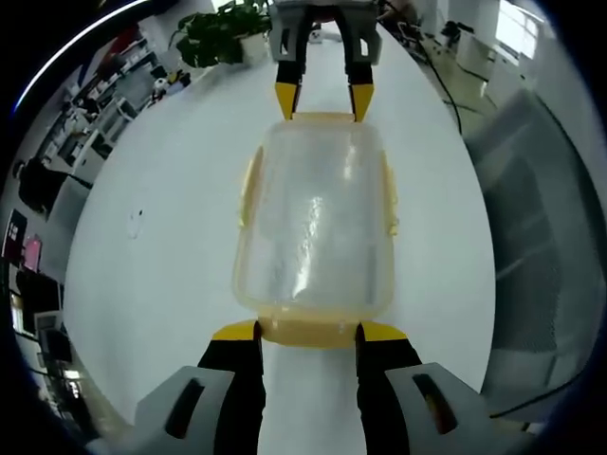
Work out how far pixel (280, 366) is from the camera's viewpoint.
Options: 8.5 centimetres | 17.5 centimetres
17.5 centimetres

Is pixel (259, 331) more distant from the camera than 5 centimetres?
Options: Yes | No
Yes

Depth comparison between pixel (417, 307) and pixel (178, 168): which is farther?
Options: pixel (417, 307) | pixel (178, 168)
pixel (178, 168)

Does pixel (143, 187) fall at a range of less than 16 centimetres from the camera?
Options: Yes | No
No

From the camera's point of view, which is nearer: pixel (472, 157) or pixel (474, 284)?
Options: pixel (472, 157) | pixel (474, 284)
pixel (474, 284)

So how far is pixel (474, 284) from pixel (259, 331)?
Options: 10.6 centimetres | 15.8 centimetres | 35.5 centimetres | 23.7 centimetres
23.7 centimetres

